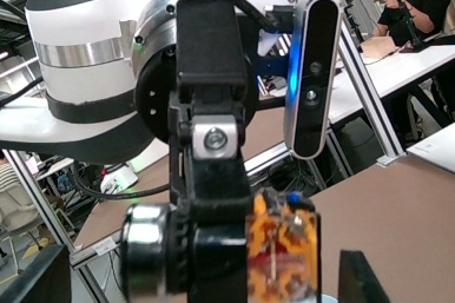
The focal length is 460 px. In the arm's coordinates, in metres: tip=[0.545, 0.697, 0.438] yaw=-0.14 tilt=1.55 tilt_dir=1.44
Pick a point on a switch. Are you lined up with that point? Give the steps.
Switch: at (281, 262)
Going straight down, the gripper lands: below the picture
Error right in the picture ≈ 0.019 m
Error up in the picture ≈ 0.021 m
Picture right, in the arm's axes = (cos(yaw), sin(yaw)) = (cos(-0.14), sin(-0.14)) = (0.990, -0.140)
Picture up, in the arm's axes = (-sin(yaw), cos(yaw)) = (0.140, 0.990)
Move = error right × picture right + error up × picture up = 0.019 × (0.990, -0.140) + 0.021 × (0.140, 0.990) = (0.022, 0.018) m
Goal = tip + move = (0.545, 0.697) + (0.022, 0.018) = (0.567, 0.715) m
Distance to move = √(0.022² + 0.018²) = 0.028 m
Lined up (within 0.02 m)? 0.028 ≥ 0.02, so no
